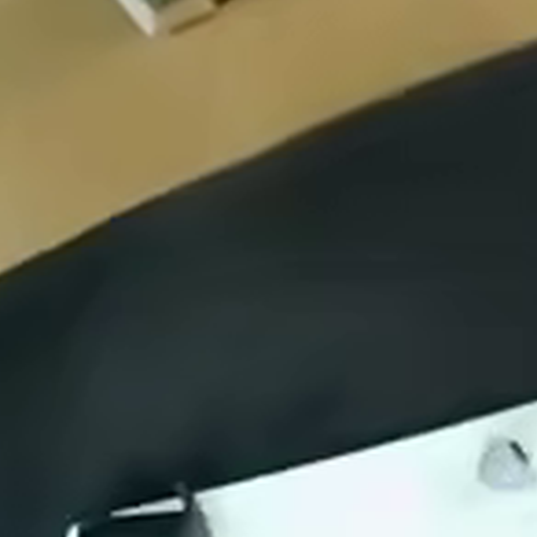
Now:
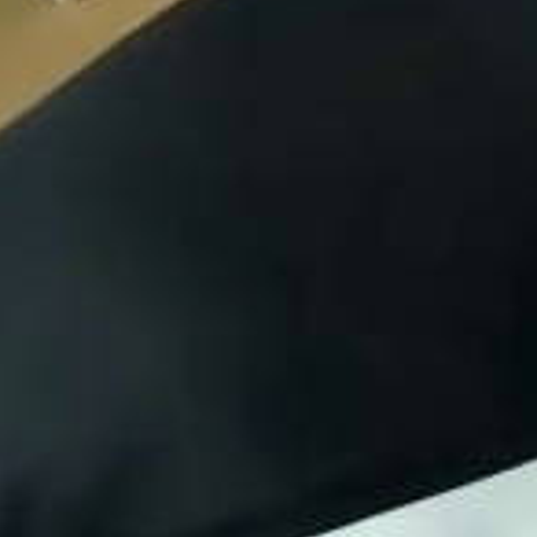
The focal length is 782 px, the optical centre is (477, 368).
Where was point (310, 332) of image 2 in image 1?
[438, 328]
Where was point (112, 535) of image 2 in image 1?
[302, 434]
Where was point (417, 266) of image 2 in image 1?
[500, 298]
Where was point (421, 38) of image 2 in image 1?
[510, 167]
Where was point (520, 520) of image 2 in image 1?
out of view
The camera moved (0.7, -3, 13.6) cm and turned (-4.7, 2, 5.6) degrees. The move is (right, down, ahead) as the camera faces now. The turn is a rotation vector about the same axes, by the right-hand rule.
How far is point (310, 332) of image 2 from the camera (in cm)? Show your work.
Same point in image 1: (438, 328)
Lens distortion: small
With the camera's turn undone = (438, 328) rotated by (4.7, -2, -5.6) degrees = (403, 269)
Disparity in x = 403 - 310 = 93 px
Pixels from centre = 403 - 477 = -74 px
Depth = (focal length · move right - pixels from centre · move ahead) / disparity = (782 · 0.7 - (-74) · 13.6) / 93 = (547.4 - (-1006.4)) / 93 = 1553.8 / 93 = 16.7 cm
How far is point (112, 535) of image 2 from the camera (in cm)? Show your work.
Same point in image 1: (302, 434)
Lens distortion: too large to triangulate
Estimated depth ≈ 16.5 cm
